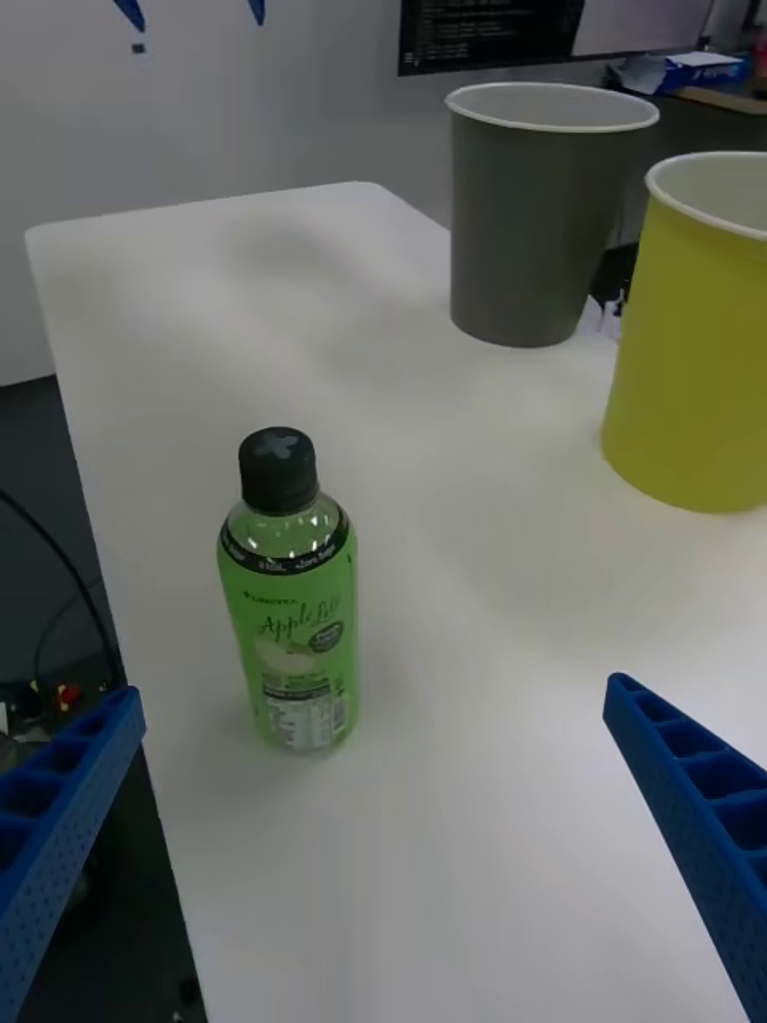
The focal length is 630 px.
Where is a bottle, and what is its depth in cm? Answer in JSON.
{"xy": [288, 569], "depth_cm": 25.7}
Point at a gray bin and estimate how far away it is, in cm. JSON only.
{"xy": [536, 194], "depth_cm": 59.3}
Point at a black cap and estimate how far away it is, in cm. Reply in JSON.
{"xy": [275, 470], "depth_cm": 23.7}
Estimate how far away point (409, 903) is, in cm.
30.8
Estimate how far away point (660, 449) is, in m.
0.51
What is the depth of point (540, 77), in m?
2.04
